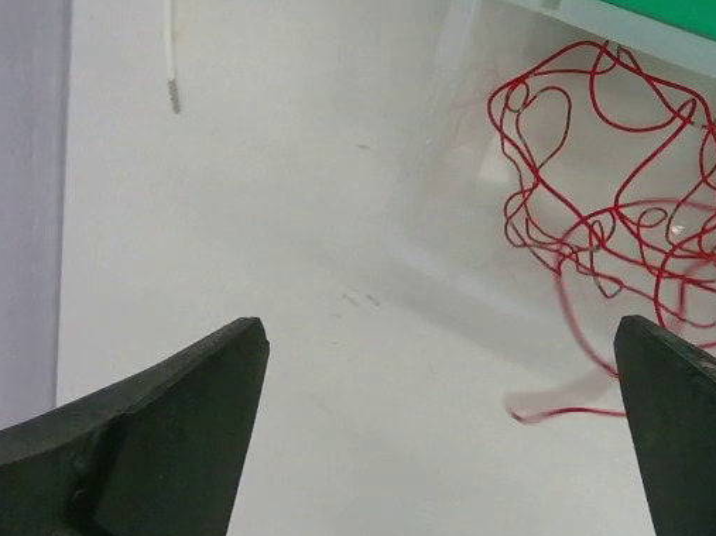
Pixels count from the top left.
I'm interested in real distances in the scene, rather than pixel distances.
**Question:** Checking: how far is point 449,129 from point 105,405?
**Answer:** The real-world distance between point 449,129 and point 105,405 is approximately 17.9 cm.

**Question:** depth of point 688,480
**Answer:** The camera sees point 688,480 at a depth of 9.9 cm.

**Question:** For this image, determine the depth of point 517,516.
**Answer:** The camera sees point 517,516 at a depth of 35.6 cm.

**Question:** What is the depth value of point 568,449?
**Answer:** In this image, the depth of point 568,449 is roughly 32.6 cm.

